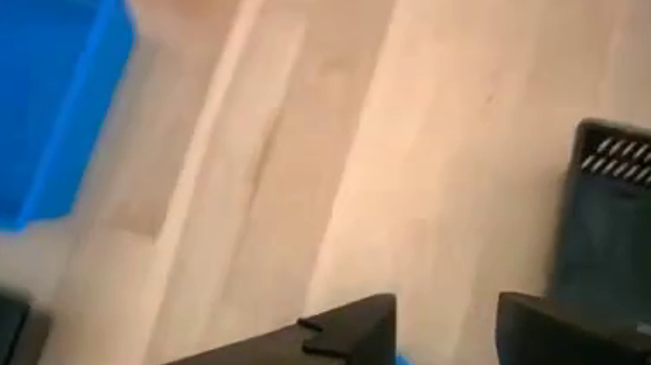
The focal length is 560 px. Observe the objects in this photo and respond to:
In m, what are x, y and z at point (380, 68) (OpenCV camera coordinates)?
(0.035, -0.070, 0.351)

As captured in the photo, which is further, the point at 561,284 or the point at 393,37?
the point at 393,37

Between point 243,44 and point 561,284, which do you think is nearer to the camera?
point 561,284

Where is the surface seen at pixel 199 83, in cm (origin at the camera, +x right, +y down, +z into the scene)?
(-7.4, -5.9, 35.5)

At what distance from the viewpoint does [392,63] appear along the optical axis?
1.153 feet

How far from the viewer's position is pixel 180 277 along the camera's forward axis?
32.9cm

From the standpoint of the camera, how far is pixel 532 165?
1.087ft

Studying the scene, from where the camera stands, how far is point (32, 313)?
311 millimetres

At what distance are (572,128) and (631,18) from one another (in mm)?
86

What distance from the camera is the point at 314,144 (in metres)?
0.342

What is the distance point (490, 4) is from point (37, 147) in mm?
287

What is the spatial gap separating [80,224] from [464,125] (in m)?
0.233

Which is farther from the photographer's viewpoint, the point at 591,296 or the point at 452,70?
the point at 452,70

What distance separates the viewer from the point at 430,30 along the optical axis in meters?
0.355

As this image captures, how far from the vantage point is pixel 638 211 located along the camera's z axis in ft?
1.048

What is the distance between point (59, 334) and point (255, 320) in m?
0.109

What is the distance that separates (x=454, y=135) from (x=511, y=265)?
85 millimetres

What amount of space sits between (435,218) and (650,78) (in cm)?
16.6

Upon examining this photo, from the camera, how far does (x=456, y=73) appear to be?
0.347 meters

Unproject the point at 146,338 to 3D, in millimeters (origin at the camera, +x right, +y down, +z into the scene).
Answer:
(-100, 88, 322)

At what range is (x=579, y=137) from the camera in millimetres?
280
